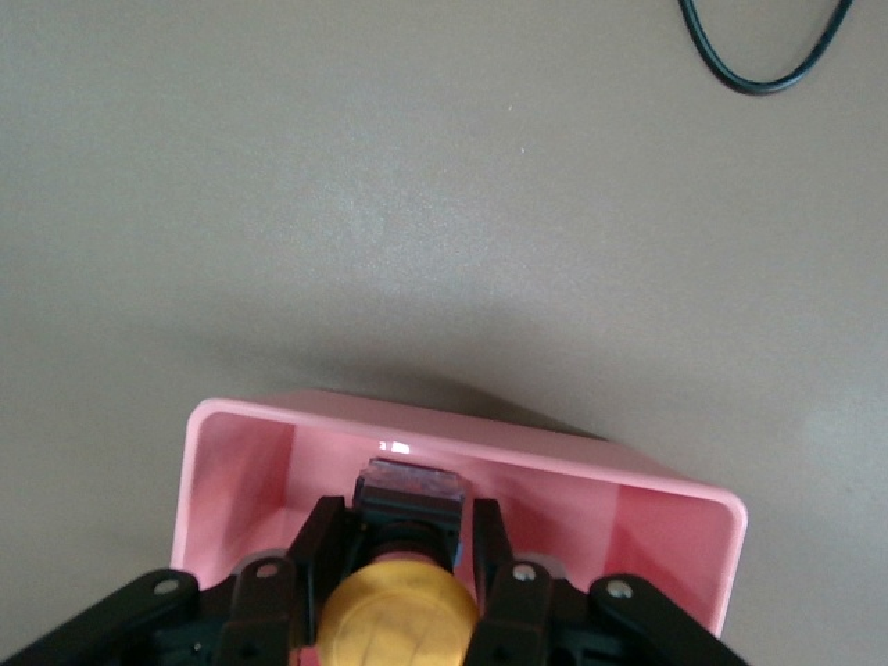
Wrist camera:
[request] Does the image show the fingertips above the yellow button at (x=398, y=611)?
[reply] Yes.
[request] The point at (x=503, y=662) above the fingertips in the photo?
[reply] No.
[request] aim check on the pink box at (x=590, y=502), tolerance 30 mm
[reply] No
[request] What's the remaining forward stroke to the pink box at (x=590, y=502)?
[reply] It's 0.040 m.
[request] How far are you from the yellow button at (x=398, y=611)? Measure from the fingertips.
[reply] 0.050 m away.
